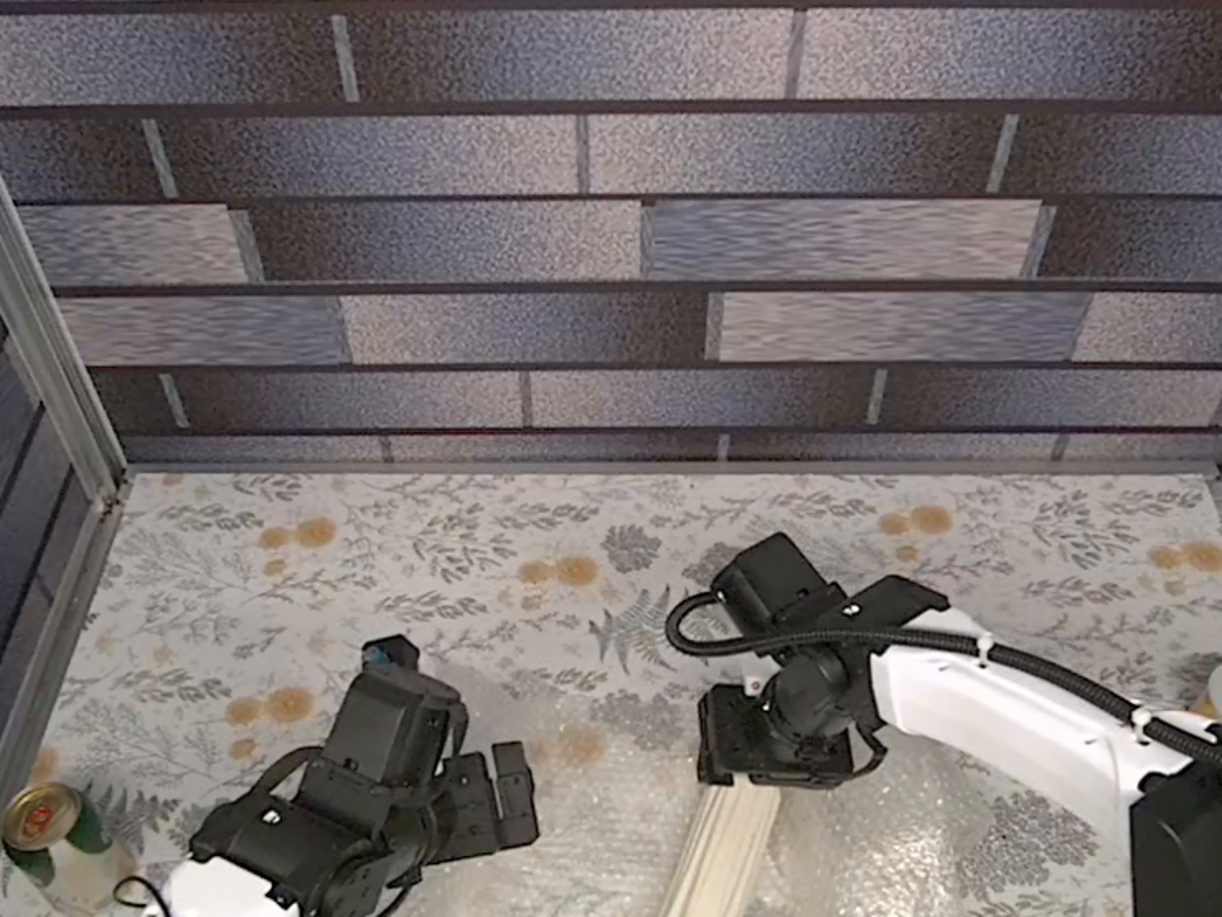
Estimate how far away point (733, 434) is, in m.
1.250
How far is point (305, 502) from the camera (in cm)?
121.5
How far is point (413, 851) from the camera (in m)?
0.692
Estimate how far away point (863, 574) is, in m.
1.150
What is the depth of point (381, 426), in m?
1.239
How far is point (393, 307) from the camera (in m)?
1.126
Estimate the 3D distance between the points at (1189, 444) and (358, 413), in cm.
87.1
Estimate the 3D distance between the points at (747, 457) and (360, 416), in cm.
40.6
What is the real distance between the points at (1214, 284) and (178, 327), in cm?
97.4
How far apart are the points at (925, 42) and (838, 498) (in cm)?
43.9
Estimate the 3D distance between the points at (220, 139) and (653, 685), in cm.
59.1
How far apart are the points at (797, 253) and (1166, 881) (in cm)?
71.7
